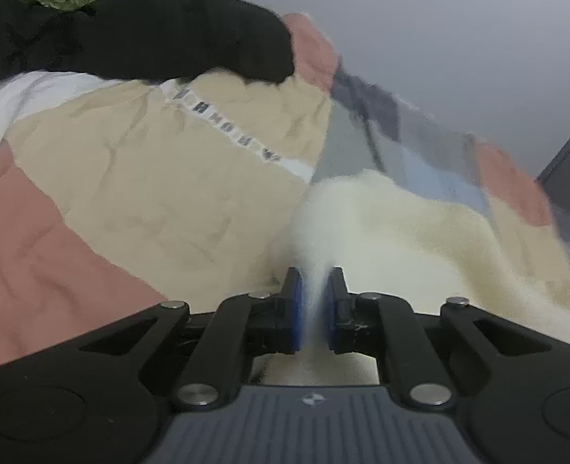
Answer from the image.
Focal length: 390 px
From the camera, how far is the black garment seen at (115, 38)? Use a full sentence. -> The black garment seen at (115, 38) sits 0.369 m from the camera.
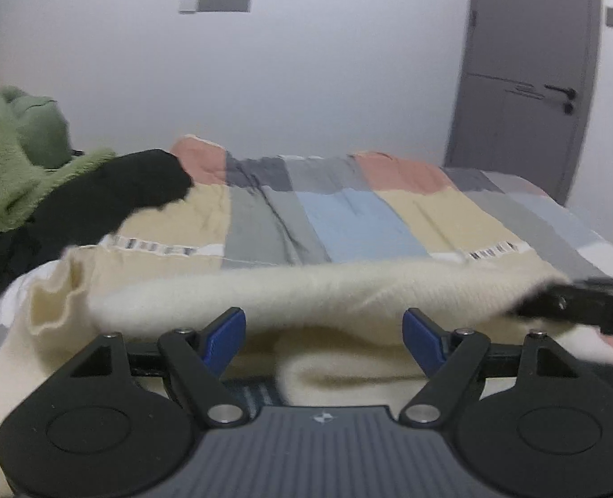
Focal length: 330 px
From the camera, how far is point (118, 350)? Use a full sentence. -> Point (118, 350) sits 0.081 m from the camera.
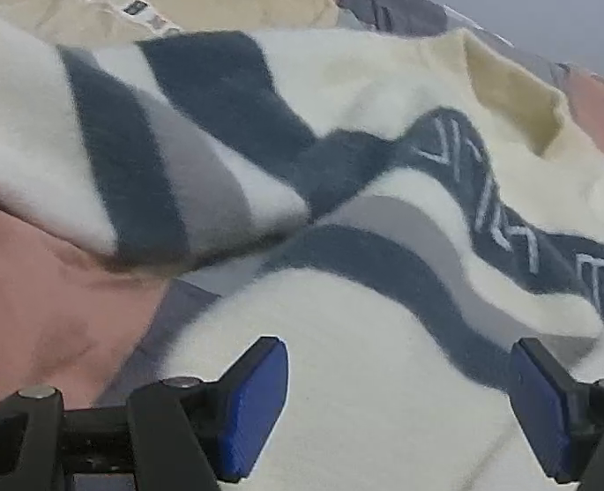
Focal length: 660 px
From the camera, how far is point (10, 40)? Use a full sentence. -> Point (10, 40) sits 0.293 m from the camera.
